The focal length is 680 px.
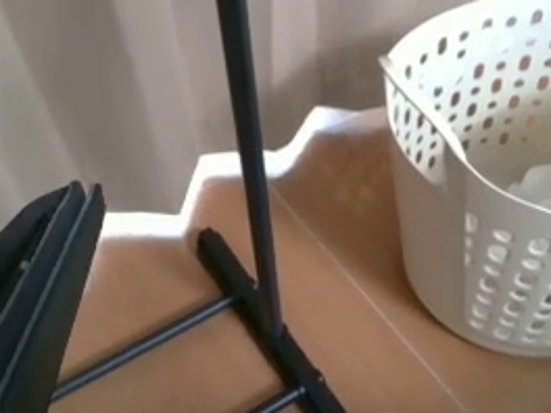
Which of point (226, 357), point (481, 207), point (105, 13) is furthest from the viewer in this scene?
point (226, 357)

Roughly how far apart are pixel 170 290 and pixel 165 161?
0.18 m

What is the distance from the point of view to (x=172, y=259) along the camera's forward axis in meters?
1.01

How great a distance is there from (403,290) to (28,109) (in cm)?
54.3

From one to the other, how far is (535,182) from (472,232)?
0.37m

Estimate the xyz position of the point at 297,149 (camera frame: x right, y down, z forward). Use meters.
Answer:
(0.035, -0.095, 1.137)

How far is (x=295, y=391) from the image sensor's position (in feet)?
2.76

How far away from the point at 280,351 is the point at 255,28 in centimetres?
42.6

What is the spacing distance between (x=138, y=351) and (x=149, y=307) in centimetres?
7.7

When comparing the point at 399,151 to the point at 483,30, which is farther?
the point at 483,30

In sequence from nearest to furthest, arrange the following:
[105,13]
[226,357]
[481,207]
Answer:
[481,207]
[105,13]
[226,357]

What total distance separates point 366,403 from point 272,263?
0.769 ft

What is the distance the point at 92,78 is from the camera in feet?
2.74

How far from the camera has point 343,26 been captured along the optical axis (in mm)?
1024

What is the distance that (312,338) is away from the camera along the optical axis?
917 mm

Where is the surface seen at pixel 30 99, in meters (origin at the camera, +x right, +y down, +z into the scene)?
(-0.294, -0.129, 0.838)

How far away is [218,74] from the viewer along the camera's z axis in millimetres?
970

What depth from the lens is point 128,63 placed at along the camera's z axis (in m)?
0.82

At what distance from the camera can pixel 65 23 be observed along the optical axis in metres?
0.78

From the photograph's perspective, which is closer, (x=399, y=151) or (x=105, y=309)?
(x=399, y=151)

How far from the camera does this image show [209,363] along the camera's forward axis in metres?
0.90

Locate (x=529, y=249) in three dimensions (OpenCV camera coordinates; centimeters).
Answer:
(24.6, 4.1, 66.1)

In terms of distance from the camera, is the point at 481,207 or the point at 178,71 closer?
the point at 481,207
